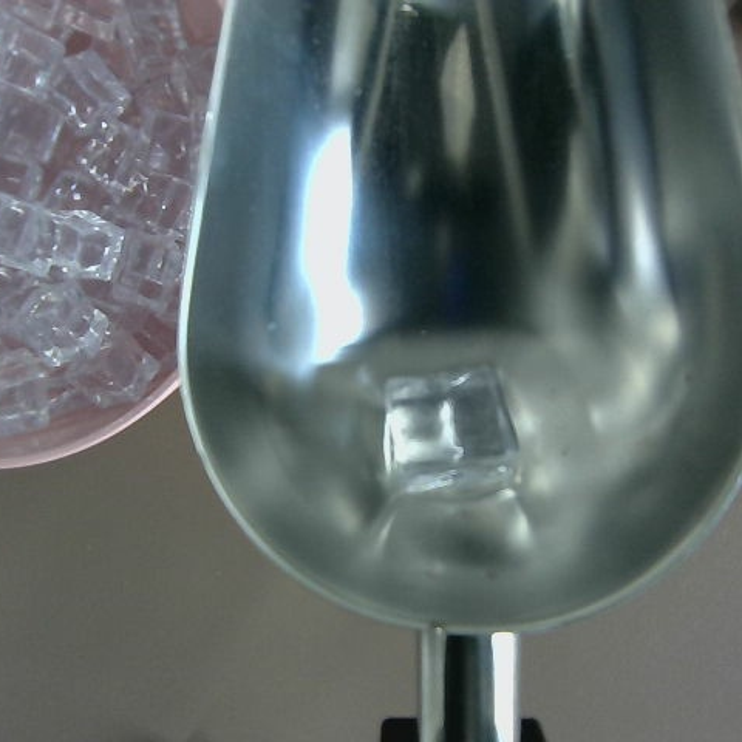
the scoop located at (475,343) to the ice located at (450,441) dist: 23 millimeters
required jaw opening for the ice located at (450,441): 26 millimeters
